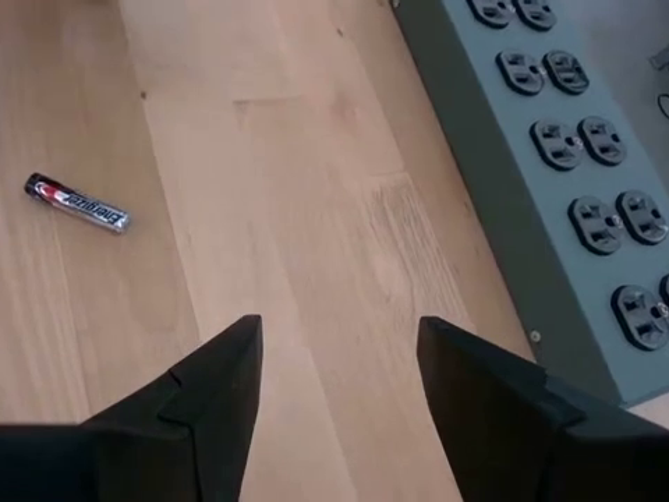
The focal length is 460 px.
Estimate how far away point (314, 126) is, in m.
0.257
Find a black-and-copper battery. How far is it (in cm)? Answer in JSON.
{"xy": [49, 190], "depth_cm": 18.8}
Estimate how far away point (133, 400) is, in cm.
6.5
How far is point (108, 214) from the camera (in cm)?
19.3
